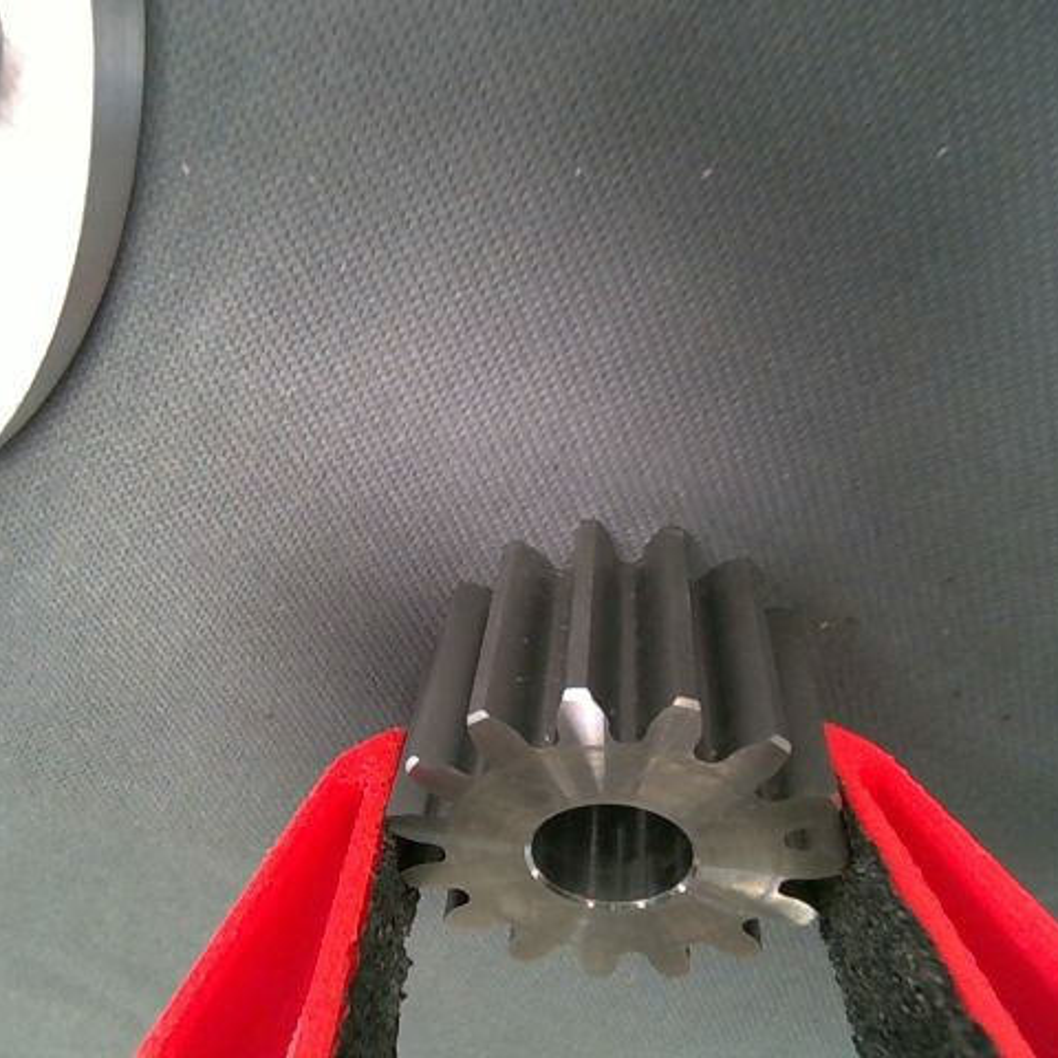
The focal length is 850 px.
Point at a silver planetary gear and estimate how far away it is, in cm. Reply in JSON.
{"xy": [620, 787], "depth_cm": 7.5}
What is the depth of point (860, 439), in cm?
8.2
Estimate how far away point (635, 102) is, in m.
0.07
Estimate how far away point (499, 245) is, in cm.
7.5
